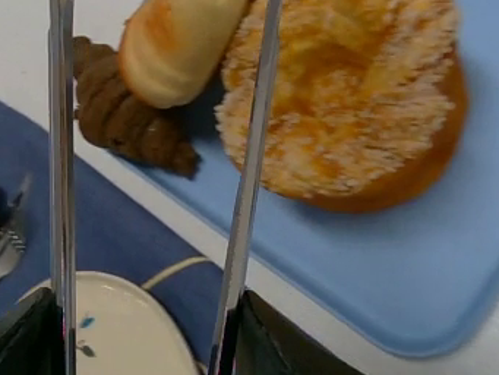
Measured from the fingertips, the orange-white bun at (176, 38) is seven inches away.
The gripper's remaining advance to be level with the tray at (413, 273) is four inches.
